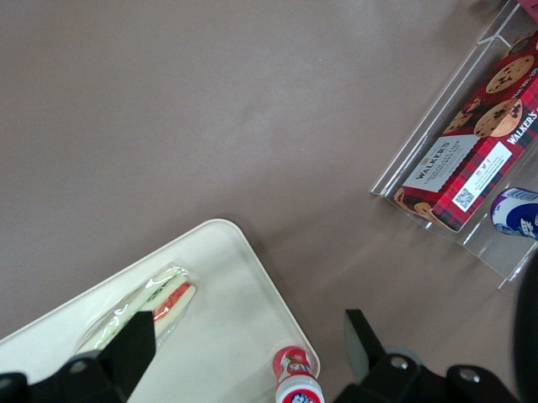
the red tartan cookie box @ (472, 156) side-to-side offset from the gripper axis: Right 20.1cm.
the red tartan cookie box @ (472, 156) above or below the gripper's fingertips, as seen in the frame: Above.
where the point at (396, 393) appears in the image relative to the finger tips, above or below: Below.
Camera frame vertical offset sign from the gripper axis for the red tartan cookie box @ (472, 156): Up.
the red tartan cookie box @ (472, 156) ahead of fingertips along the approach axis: 16.6cm.
